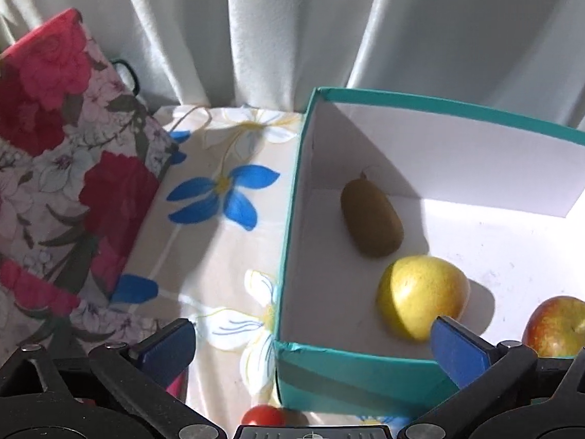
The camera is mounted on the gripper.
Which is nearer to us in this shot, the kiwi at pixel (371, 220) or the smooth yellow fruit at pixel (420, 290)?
The smooth yellow fruit sits closer.
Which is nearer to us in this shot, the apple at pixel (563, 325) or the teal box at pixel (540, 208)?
The apple sits closer.
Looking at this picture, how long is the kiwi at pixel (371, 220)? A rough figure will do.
It's about 7 centimetres long.
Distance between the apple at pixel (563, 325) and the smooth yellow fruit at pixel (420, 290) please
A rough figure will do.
approx 11 centimetres
